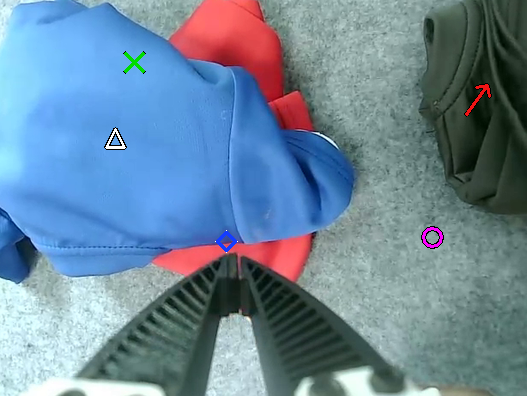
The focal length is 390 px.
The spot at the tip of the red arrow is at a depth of 21.8 cm.
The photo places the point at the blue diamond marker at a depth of 24.0 cm.
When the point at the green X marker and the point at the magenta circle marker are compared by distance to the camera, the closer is the point at the green X marker.
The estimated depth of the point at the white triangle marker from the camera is 20.6 cm.
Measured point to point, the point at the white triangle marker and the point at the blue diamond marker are 8.8 cm apart.
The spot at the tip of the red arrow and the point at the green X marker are 19.1 cm apart.
